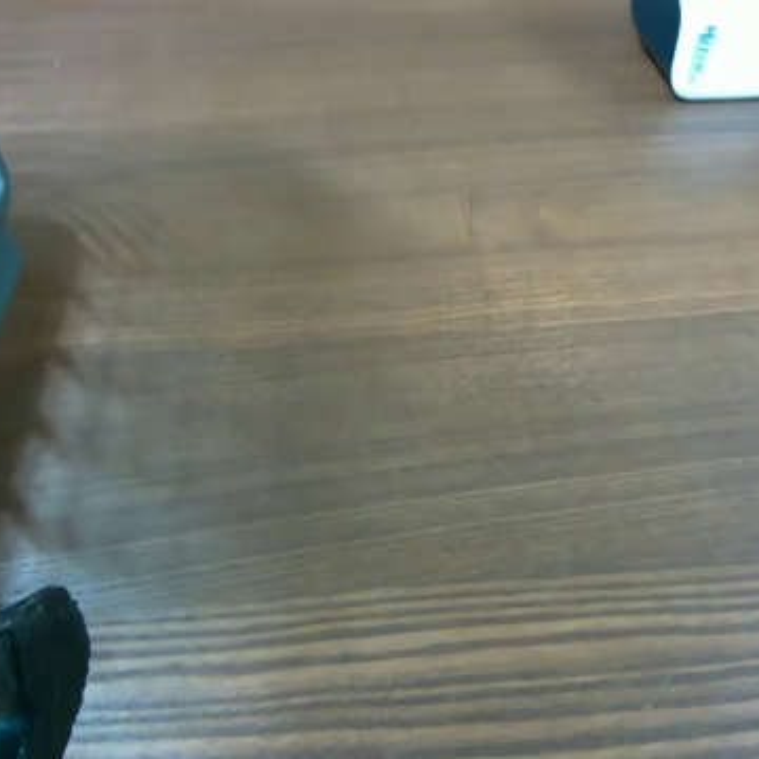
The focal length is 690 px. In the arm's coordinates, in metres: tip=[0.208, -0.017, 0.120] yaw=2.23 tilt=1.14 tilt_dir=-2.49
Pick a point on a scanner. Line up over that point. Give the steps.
Scanner: pixel (724, 43)
Where the gripper would land: below the picture
Offset right in the picture ≈ 0.177 m
Offset up in the picture ≈ 0.397 m
Picture right, in the arm's axes = (cos(yaw), sin(yaw)) = (cos(2.23), sin(2.23)) = (-0.612, 0.790)
Picture up, in the arm's axes = (-sin(yaw), cos(yaw)) = (-0.790, -0.612)
Move = offset right · picture right + offset up · picture up = 0.177 · (-0.612, 0.790) + 0.397 · (-0.790, -0.612) = (-0.422, -0.103) m
Target = tip + move = (0.208, -0.017) + (-0.422, -0.103) = (-0.214, -0.120) m
Length of the move = √((-0.422)² + (-0.103)²) = 0.434 m
Lined up before the move (within 0.02 m)? 0.434 ≥ 0.02, so no
